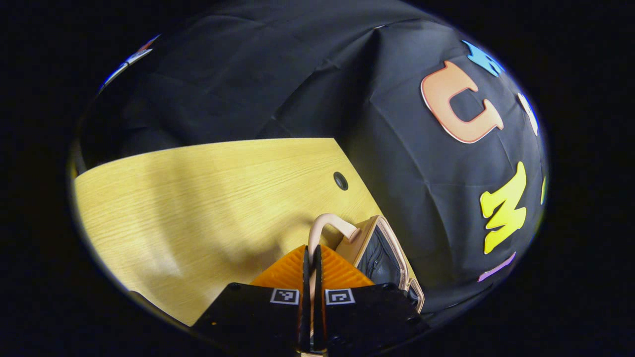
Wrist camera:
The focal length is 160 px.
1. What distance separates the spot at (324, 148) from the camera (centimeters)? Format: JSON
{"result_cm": 41.6}
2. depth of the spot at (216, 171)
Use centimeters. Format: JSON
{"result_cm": 17.8}
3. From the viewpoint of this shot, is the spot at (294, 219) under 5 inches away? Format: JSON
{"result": false}
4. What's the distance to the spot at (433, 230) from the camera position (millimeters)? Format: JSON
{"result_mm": 384}
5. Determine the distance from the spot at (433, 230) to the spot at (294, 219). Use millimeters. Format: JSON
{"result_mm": 457}
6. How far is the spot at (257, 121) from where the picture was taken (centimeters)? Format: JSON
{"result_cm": 43.3}
